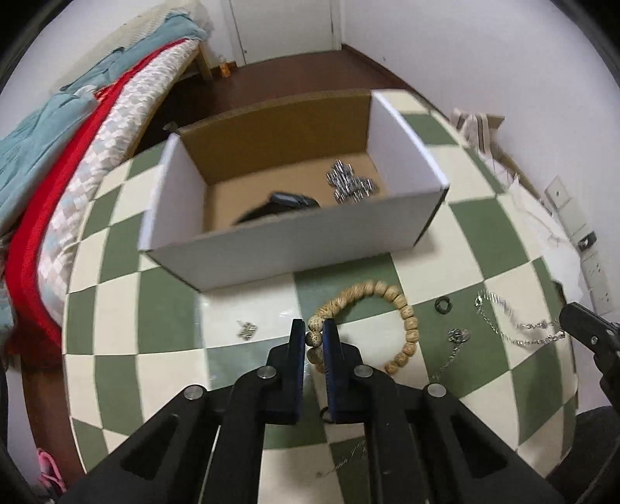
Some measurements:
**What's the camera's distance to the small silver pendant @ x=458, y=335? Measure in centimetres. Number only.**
14.5

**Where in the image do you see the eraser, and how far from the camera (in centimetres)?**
no eraser in this image

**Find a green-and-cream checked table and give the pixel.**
x=484, y=233

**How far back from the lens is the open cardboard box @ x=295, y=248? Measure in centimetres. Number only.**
13.9

